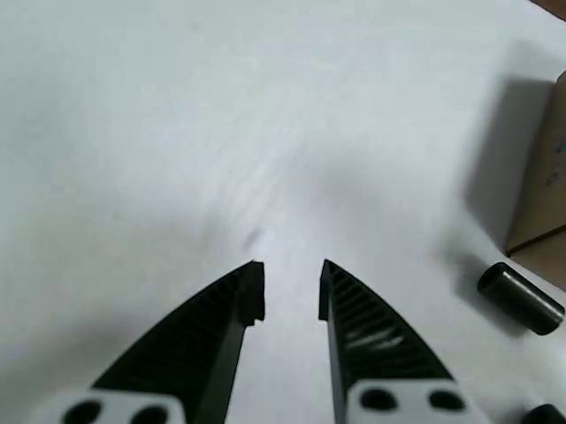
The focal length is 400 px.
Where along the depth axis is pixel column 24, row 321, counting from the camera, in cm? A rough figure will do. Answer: I'd estimate 15 centimetres.
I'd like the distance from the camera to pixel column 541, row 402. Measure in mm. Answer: Roughly 178 millimetres from the viewpoint.
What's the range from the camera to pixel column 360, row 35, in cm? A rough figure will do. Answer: 25 centimetres from the camera.
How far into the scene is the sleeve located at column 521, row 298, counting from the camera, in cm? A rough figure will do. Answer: Its depth is about 18 centimetres.
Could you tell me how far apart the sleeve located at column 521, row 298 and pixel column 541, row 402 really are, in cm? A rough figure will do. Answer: approx 5 centimetres
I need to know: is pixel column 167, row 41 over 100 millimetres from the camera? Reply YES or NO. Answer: YES
